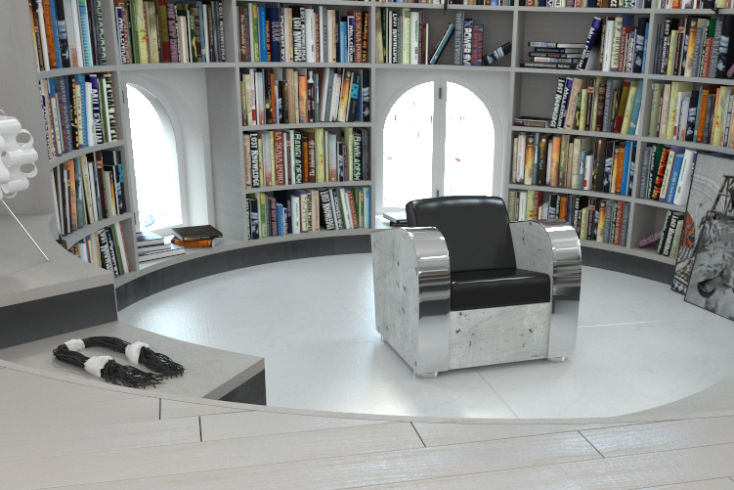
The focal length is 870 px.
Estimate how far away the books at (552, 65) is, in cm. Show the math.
Endpoints: (520, 66), (576, 64)
Real size ≈ 38.0 cm
Apparent size = √((576 − 520)² + (66 − 64)²) = 56 px
Distance from the camera = focal length × real size ÷ apparent size = 870 × 38.0 ÷ 56 = 590.4 cm
